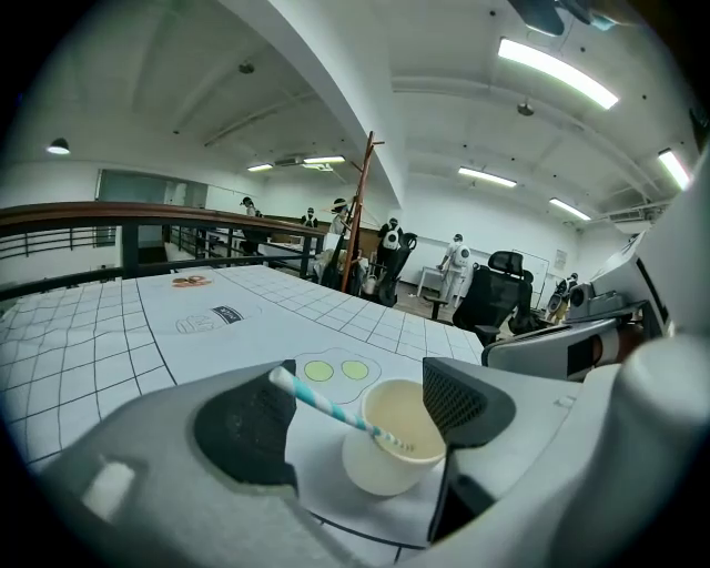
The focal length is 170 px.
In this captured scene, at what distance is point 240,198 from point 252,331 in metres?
6.594

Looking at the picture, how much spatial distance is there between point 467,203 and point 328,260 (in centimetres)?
426.1

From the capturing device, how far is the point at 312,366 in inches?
9.83

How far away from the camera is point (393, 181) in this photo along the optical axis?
2.794 meters

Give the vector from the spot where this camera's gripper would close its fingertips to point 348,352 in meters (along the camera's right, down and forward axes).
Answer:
(-0.024, 0.085, 0.197)

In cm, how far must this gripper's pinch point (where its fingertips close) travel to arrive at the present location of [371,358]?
21.4

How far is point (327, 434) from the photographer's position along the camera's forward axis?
5.76 inches

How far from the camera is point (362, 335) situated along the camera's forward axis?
1.232 feet

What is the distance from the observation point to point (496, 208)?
131.14 inches

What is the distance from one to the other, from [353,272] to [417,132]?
340.9 cm

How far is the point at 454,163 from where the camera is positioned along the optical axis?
10.046 feet

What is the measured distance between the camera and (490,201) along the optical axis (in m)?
3.354

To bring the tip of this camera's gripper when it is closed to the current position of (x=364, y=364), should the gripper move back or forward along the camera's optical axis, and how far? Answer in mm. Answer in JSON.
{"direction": "forward", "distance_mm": 172}

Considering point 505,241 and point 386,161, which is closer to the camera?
point 386,161

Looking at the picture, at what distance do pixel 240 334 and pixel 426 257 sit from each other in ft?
14.482

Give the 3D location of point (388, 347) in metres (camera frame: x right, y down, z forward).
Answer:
(0.069, 0.148, 0.348)

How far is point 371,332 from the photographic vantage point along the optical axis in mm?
398

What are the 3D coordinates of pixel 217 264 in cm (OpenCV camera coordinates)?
(-66.0, -7.5, 66.0)

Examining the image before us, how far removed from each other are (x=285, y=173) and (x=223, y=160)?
213.3 cm

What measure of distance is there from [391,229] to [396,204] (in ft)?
2.403

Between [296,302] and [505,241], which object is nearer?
[296,302]

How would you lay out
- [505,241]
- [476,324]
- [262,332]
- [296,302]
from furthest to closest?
[505,241] → [476,324] → [296,302] → [262,332]

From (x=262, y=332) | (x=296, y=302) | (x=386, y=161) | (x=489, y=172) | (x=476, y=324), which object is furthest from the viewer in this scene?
(x=489, y=172)

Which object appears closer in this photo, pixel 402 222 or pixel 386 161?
pixel 386 161

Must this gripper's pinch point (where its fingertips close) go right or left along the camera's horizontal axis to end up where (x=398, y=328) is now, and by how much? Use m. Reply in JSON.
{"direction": "right", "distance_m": 0.106}

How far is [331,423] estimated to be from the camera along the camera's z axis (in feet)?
0.527

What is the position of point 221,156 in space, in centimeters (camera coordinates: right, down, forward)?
(-425.3, -386.9, 365.5)
